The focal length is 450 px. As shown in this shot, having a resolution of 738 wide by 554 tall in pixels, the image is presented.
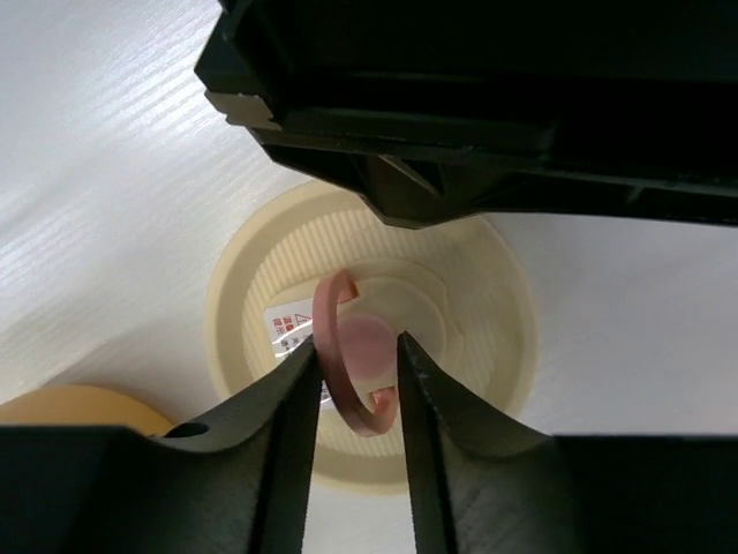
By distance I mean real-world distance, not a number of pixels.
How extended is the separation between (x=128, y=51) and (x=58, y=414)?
134 mm

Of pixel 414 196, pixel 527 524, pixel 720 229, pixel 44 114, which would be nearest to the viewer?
pixel 527 524

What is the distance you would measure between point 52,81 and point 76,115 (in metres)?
0.01

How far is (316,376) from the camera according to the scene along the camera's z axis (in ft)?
0.39

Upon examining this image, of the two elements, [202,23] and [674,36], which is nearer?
[674,36]

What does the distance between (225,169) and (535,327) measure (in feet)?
0.42

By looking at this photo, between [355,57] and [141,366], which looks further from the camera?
[141,366]

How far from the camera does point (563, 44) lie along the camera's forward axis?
4.6 centimetres

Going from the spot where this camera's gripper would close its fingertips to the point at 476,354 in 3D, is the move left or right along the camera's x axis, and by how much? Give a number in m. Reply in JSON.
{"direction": "right", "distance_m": 0.043}

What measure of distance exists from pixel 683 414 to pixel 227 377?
17.1 centimetres

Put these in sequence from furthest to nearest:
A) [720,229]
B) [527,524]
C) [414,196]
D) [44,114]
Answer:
1. [44,114]
2. [720,229]
3. [414,196]
4. [527,524]

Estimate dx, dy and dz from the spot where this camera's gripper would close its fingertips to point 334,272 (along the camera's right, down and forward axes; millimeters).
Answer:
(-8, -23, 9)

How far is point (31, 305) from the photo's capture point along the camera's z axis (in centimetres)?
18.9

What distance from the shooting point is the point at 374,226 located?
161mm

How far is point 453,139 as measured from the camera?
0.06m

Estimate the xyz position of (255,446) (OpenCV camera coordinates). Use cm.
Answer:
(-1.6, 2.4, 6.5)

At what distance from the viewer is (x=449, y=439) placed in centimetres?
7.0

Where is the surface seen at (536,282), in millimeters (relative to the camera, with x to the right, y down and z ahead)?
(60, 0, 162)

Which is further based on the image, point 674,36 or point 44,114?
point 44,114

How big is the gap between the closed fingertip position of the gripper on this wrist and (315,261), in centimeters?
3.6

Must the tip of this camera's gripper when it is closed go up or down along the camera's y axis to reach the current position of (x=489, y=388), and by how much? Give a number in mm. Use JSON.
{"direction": "down", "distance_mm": 19}

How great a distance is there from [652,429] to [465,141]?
0.518ft

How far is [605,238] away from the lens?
0.16 meters

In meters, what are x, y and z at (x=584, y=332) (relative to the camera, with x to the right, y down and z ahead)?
(0.078, 0.019, 0.164)

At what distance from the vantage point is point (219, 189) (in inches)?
6.67

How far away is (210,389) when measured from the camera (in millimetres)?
186

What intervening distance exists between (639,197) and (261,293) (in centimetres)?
13.3
